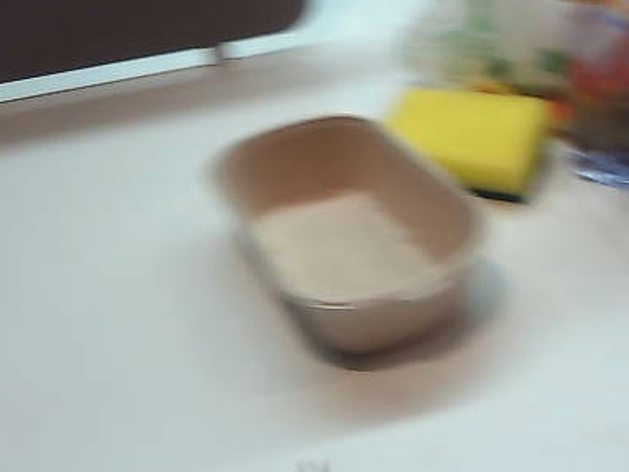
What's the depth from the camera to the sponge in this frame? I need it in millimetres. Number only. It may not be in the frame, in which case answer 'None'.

446

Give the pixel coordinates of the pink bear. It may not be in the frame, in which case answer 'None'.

None

